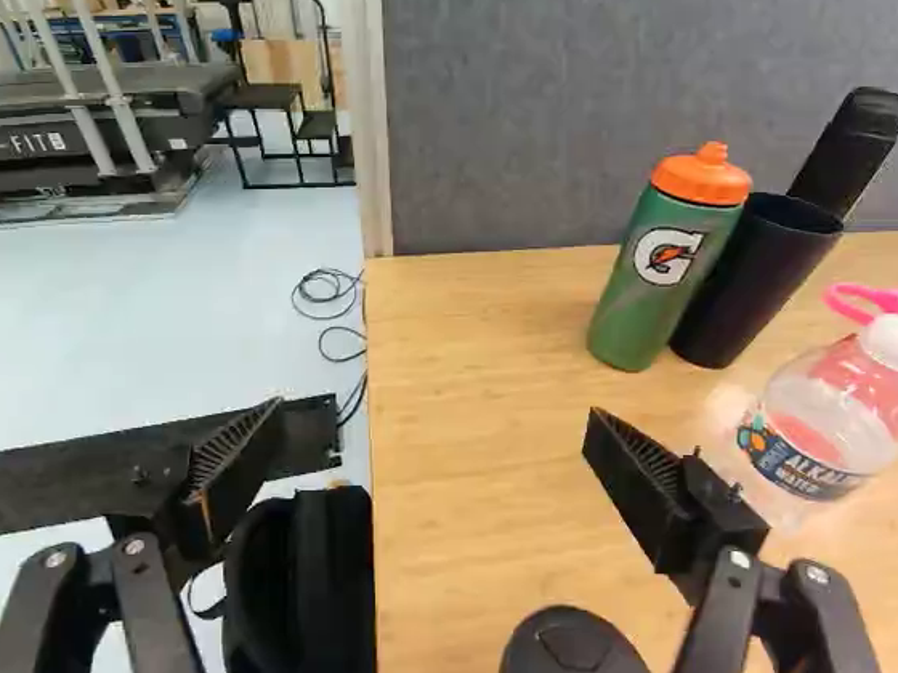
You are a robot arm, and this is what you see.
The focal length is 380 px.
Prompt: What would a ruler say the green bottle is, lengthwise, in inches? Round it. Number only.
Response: 9

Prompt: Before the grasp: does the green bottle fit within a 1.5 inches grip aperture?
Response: No

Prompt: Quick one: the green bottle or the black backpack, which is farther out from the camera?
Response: black backpack

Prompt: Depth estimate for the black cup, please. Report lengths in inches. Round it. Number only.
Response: 12

